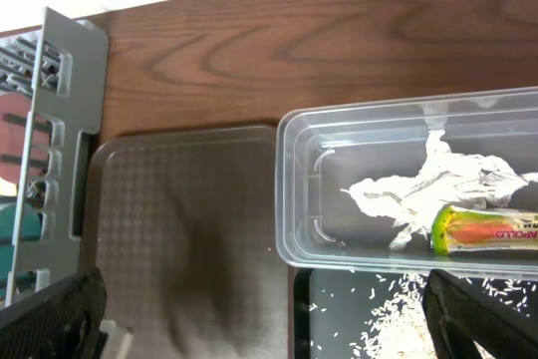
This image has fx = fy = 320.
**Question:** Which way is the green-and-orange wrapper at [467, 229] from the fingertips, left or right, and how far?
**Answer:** right 0.184 m

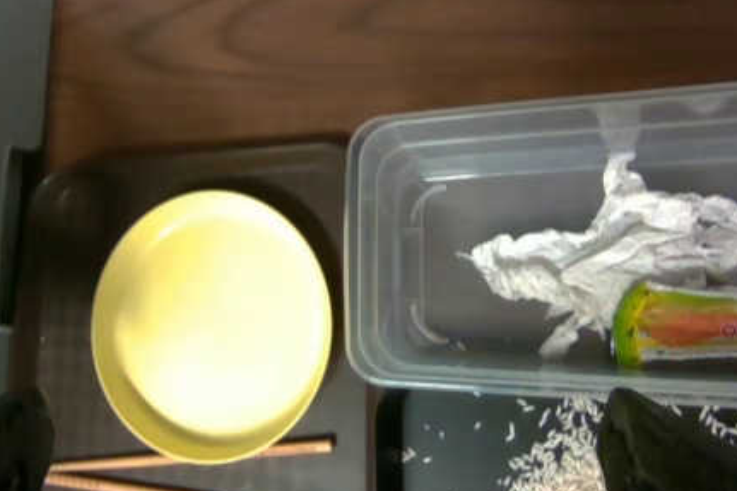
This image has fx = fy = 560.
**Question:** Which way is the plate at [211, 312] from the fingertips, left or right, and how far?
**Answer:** left 0.080 m

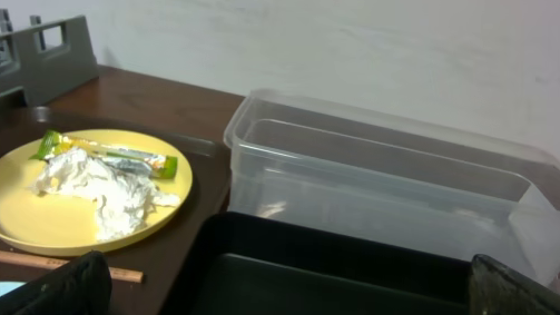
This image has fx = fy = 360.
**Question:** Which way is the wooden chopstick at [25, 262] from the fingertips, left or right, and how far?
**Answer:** left 0.197 m

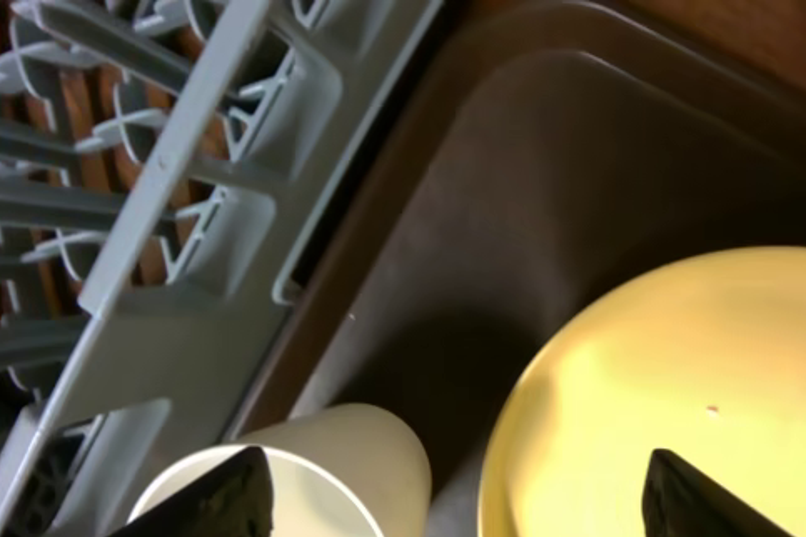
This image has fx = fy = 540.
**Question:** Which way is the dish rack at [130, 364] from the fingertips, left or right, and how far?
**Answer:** left 0.083 m

